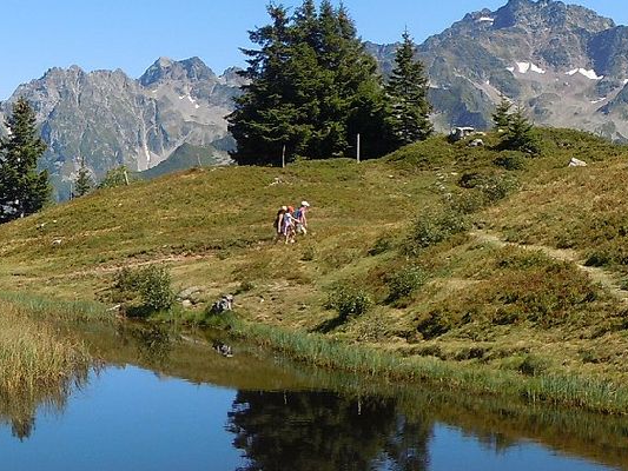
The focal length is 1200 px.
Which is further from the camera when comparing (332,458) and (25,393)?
(25,393)

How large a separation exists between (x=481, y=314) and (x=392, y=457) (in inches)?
529

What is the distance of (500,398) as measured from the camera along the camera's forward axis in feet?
74.3

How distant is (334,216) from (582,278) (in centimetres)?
3300

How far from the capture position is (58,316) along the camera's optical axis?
1481 inches

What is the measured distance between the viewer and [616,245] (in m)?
34.6

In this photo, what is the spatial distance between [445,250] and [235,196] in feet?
104

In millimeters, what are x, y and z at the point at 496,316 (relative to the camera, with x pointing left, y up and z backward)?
(-4559, -2013, -29777)

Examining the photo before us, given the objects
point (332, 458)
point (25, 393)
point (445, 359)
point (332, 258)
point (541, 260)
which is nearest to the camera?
point (332, 458)

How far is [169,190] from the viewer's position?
7373cm

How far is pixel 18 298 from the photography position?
42468 millimetres

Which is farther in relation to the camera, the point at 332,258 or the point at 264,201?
the point at 264,201

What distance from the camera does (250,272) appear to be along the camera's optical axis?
42779 mm

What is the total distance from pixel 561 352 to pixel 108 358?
10.7 metres

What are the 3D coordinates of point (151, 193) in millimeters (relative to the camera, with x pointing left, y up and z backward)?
(10013, 2576, -73996)

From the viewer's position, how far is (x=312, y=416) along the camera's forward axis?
67.4 feet

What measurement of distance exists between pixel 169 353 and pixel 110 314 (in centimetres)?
938

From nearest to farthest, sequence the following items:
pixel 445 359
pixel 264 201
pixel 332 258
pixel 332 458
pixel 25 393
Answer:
pixel 332 458 < pixel 25 393 < pixel 445 359 < pixel 332 258 < pixel 264 201

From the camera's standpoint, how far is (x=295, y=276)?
4085 centimetres

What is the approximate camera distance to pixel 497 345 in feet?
89.9

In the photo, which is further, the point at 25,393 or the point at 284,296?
the point at 284,296

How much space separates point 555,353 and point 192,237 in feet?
114

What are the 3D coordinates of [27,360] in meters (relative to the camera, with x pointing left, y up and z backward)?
(5.64, -2.48, -23.69)
